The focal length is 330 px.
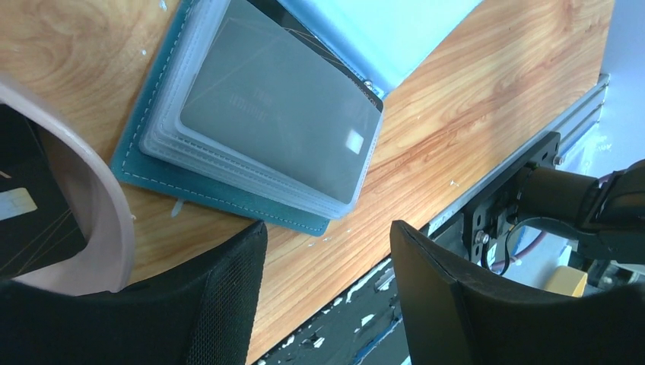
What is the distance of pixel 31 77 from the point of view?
8.9cm

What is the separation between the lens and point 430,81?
8.10 inches

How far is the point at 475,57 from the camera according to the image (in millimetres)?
233

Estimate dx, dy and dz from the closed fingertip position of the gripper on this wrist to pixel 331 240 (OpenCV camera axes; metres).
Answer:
(0.002, 0.013, 0.037)

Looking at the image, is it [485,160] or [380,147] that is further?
[485,160]

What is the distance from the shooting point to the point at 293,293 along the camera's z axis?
0.585ft

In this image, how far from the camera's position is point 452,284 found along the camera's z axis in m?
0.08

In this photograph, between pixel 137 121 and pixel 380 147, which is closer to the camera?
pixel 137 121

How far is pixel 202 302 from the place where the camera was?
0.253 ft

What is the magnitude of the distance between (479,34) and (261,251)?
0.685 ft

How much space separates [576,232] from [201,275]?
321 millimetres

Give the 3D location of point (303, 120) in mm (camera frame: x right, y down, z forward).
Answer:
(-10, -25, 128)

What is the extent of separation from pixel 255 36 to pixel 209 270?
0.08 metres

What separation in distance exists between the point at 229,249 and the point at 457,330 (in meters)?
0.07

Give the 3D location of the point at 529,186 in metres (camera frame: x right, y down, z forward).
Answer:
(0.196, 0.001, 0.319)

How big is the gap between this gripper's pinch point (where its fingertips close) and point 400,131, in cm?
8.4

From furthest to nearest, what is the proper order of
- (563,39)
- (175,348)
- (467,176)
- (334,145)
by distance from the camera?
(563,39), (467,176), (334,145), (175,348)

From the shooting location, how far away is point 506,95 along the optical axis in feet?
0.92

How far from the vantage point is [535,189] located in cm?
31.4

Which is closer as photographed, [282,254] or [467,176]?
[282,254]

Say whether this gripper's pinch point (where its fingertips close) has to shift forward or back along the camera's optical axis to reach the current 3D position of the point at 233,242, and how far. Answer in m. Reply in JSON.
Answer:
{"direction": "back", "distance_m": 0.036}

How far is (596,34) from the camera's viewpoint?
398 mm

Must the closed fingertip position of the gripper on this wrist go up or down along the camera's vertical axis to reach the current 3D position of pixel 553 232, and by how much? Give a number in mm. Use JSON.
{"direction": "down", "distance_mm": 26}

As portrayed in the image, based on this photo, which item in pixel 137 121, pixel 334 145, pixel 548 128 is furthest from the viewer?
pixel 548 128

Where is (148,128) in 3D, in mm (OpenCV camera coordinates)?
(-56, -18, 102)

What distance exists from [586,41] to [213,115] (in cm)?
45.8

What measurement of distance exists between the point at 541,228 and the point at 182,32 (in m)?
0.35
